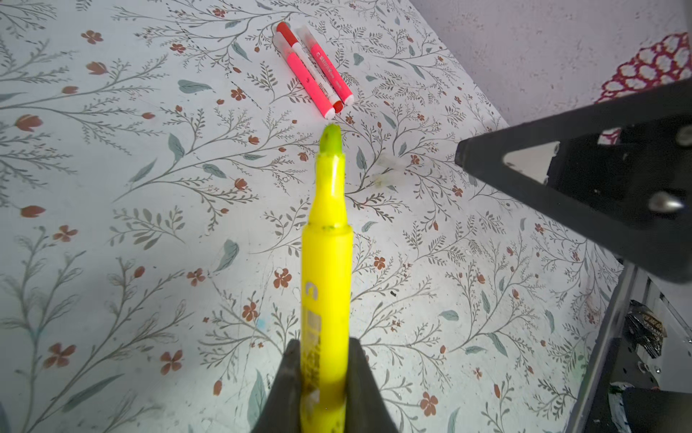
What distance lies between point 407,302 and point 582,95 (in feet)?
1.672

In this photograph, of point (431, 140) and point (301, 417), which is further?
point (431, 140)

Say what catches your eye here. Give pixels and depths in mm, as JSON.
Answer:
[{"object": "yellow pen", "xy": [327, 262], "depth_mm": 66}]

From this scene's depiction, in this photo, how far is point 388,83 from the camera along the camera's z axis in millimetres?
395

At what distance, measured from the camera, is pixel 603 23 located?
39.5cm

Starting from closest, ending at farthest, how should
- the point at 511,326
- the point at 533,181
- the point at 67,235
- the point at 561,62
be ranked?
the point at 533,181
the point at 67,235
the point at 511,326
the point at 561,62

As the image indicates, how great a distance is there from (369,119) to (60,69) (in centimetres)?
32.7

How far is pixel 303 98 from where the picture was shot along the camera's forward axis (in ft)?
1.024

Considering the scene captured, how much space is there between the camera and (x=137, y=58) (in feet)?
0.822

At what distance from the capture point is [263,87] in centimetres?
29.6

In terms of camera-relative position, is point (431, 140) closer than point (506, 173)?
No

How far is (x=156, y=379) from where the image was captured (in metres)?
0.162

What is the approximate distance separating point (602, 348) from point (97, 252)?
577 mm

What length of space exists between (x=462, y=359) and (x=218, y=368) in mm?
232

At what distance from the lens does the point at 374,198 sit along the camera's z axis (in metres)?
0.289

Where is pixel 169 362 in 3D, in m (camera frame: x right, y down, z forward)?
(-0.108, 0.096, 0.168)

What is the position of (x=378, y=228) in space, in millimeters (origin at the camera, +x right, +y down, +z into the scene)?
(59, 16, 274)

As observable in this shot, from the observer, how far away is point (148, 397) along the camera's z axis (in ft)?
0.516
